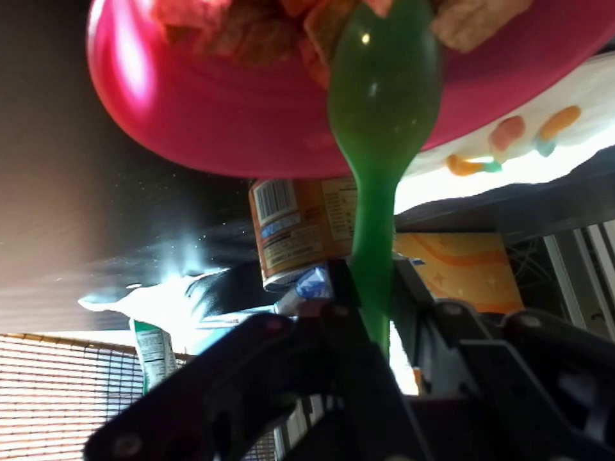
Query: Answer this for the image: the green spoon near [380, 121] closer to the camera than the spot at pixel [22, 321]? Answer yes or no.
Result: Yes.
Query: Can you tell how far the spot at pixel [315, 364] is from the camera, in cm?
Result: Roughly 12.2cm.
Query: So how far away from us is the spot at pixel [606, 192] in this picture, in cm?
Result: Roughly 47.9cm.
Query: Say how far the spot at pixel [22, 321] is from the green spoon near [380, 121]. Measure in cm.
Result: Roughly 58.5cm.
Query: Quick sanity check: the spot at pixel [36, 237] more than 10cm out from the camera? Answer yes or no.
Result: Yes.
